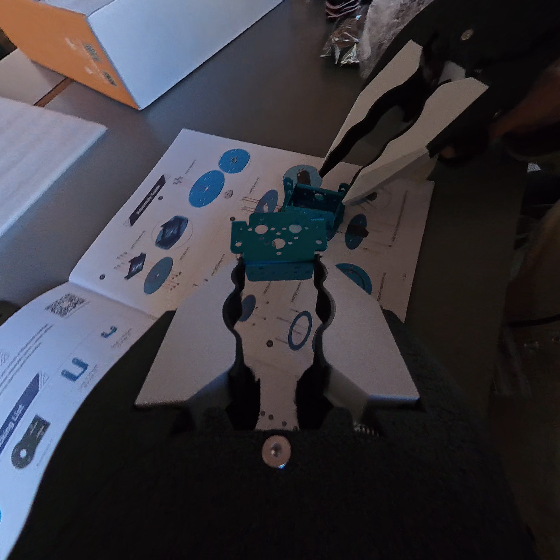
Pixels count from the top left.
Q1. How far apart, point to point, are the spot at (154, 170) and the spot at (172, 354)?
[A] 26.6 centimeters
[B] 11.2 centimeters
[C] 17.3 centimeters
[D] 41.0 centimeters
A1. [A]

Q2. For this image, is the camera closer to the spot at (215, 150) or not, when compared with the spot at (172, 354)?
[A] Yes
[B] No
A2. [B]

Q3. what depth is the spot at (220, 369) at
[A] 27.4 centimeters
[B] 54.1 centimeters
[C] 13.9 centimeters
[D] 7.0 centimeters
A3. [D]

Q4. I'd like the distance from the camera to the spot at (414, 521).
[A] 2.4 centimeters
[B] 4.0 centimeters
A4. [B]

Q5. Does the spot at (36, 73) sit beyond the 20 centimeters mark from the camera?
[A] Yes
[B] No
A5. [A]

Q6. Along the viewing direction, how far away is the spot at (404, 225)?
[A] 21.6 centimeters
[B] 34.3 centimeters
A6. [A]

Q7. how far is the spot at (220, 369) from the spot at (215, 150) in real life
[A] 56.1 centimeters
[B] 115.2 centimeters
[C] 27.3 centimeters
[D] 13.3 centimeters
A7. [C]

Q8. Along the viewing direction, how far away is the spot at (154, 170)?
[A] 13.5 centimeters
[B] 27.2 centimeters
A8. [B]

